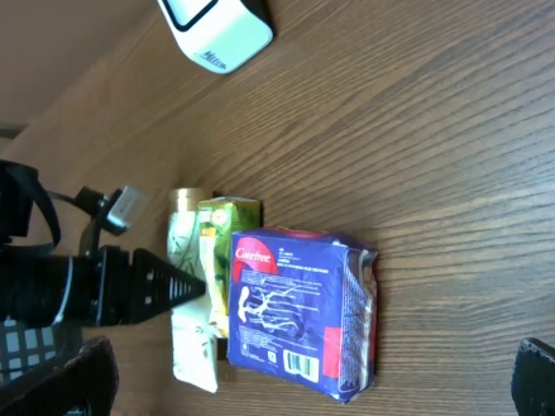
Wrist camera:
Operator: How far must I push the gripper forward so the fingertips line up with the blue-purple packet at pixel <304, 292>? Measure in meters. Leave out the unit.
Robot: 0.19
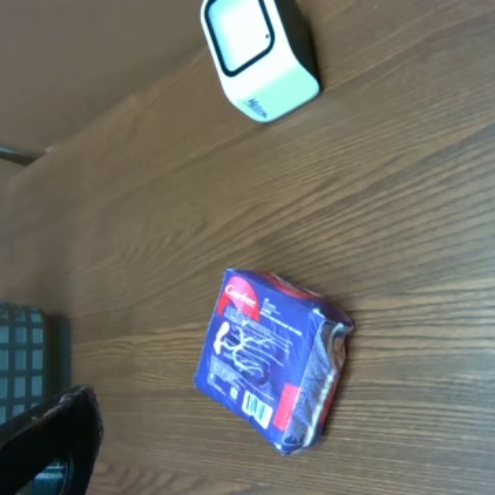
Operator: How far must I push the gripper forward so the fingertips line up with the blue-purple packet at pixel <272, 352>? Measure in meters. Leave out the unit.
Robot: 0.22
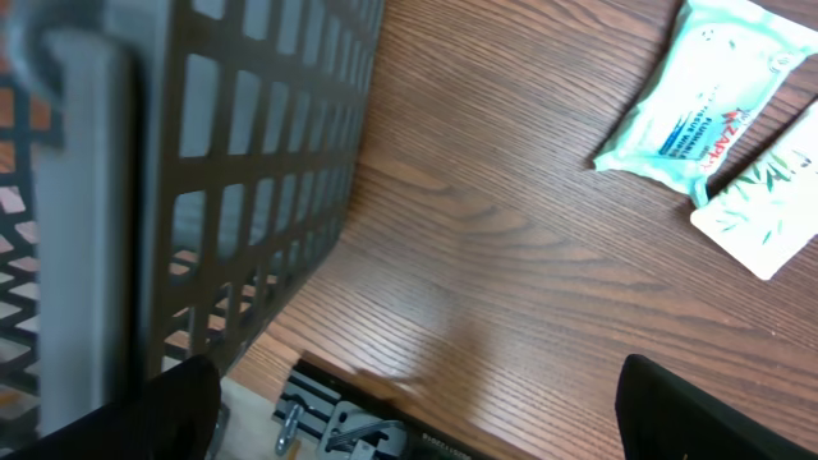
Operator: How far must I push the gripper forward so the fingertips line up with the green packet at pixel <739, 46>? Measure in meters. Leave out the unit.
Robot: 0.21
